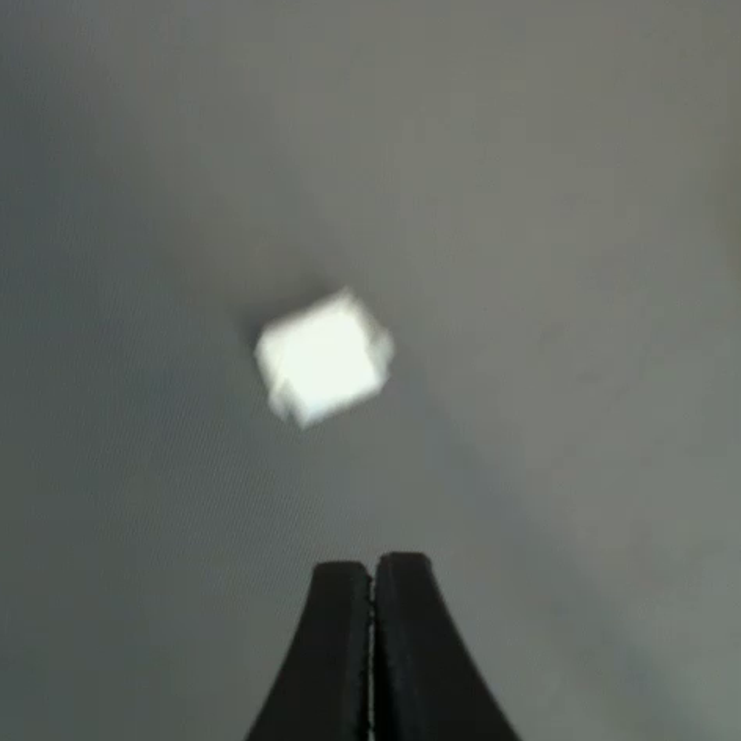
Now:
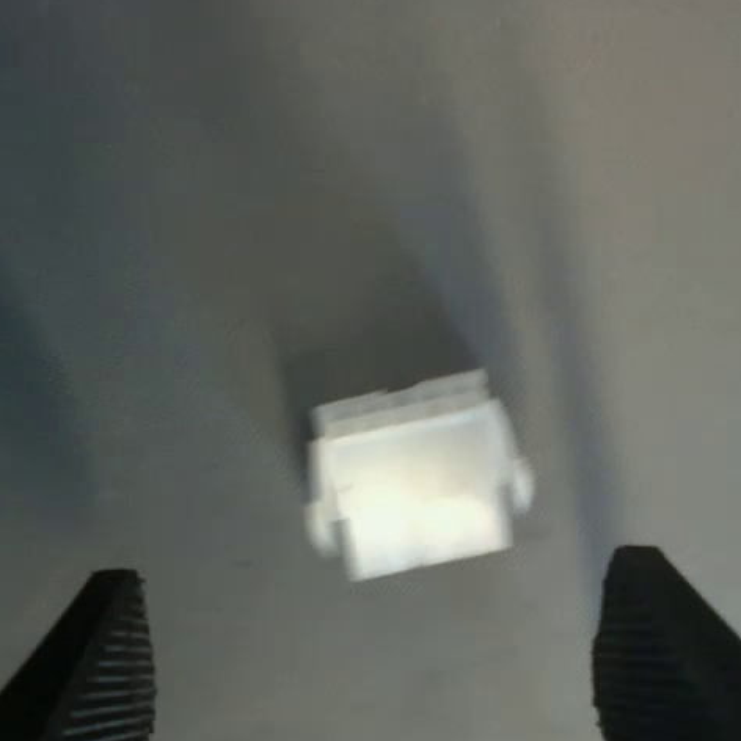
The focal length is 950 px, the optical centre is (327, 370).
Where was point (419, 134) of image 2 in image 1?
[270, 171]
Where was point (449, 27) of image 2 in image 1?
[269, 114]
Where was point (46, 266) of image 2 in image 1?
[92, 280]
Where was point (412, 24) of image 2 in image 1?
[250, 117]
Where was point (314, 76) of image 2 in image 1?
[208, 153]
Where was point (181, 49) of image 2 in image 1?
[138, 154]
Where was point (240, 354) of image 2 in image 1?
[205, 312]
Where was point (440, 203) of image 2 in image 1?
[291, 205]
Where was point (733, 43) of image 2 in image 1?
[421, 89]
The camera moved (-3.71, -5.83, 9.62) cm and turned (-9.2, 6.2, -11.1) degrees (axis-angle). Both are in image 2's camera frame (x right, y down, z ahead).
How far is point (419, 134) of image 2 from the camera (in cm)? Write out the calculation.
Same point in image 1: (270, 171)
Lens distortion: small
With the camera's turn undone = (270, 171) rotated by (9.2, -6.2, 11.1) degrees = (218, -16)
Parallax in x = 218 − 419 = -201 px
Pixels from centre = 218 − 327 = -109 px
Depth = (focal length × move right − pixels from centre × move ahead) / parallax = (950 × (-3.71) − (-109) × 9.62) / (-201) = (-3524.5 − (-1048.58)) / (-201) = -2475.92 / (-201) = 12.3 cm
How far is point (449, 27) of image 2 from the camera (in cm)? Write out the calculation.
Same point in image 1: (269, 114)
Lens distortion: small
With the camera's turn undone = (269, 114) rotated by (9.2, -6.2, 11.1) degrees = (228, -79)
Parallax in x = 228 − 449 = -221 px
Pixels from centre = 228 − 327 = -99 px
Depth = (focal length × move right − pixels from centre × move ahead) / parallax = (950 × (-3.71) − (-99) × 9.62) / (-221) = (-3524.5 − (-952.38)) / (-221) = -2572.12 / (-221) = 11.6 cm
